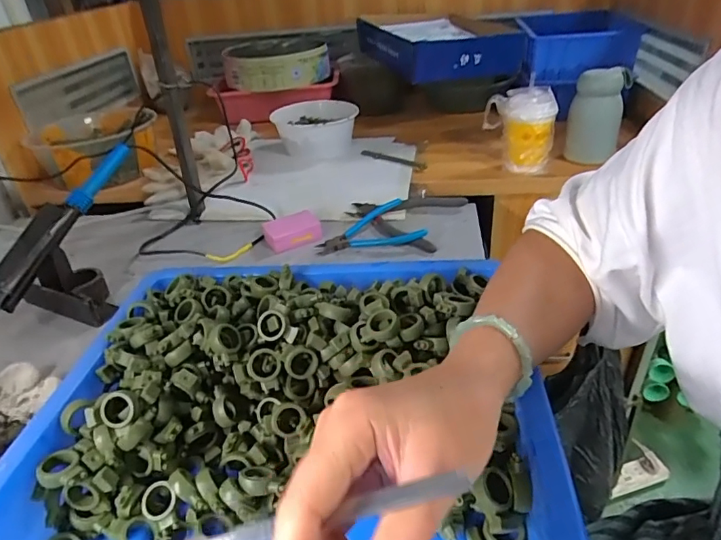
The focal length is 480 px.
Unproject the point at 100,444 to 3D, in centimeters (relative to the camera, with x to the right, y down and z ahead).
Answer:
(-19.0, 12.8, 35.3)

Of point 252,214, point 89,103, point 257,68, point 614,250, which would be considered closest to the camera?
point 614,250

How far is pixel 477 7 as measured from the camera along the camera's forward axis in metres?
1.143

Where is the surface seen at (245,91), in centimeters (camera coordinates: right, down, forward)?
(-26.8, -41.8, 112.6)

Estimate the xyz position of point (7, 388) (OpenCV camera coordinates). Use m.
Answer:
(-0.357, 0.120, 0.488)

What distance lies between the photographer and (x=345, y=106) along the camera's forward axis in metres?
1.013

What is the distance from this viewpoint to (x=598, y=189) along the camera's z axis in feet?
1.115

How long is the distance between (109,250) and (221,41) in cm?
83.9

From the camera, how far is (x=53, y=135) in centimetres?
101.2

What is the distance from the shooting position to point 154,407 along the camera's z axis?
14.50 inches

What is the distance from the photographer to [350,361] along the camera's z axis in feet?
1.286

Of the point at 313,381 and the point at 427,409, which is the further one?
the point at 313,381

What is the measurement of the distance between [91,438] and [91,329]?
26.1cm

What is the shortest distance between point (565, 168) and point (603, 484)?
0.572 m

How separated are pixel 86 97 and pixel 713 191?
1344mm

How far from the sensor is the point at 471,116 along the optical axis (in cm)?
105.8

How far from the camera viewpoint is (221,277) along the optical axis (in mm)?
503

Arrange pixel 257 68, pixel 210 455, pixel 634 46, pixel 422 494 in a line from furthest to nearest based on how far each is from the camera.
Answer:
pixel 257 68 → pixel 634 46 → pixel 210 455 → pixel 422 494

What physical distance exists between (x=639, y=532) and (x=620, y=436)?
50.9 centimetres

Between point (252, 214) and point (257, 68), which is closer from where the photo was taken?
point (252, 214)

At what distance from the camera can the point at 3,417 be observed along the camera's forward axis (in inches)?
18.19

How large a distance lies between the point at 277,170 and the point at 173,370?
1.895ft

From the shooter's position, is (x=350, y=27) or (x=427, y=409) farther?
(x=350, y=27)
